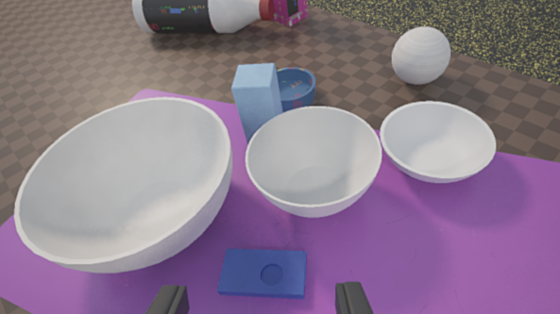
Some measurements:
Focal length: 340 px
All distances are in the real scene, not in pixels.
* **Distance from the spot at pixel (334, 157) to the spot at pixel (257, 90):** 87 millimeters
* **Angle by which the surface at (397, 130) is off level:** 54 degrees
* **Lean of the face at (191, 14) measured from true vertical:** 14 degrees
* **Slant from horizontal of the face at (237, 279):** 0 degrees
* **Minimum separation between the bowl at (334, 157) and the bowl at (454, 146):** 17 millimeters
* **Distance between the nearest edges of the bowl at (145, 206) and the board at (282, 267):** 22 millimeters
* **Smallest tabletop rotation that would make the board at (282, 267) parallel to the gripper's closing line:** 6 degrees
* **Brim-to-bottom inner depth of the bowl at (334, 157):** 48 millimeters
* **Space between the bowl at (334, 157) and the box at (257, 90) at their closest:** 6 millimeters
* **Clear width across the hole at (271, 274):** 16 millimeters
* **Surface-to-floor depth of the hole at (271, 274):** 4 millimeters
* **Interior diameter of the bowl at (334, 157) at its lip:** 96 millimeters
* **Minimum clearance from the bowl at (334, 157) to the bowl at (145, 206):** 10 millimeters
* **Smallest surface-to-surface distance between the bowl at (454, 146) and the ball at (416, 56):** 45 millimeters
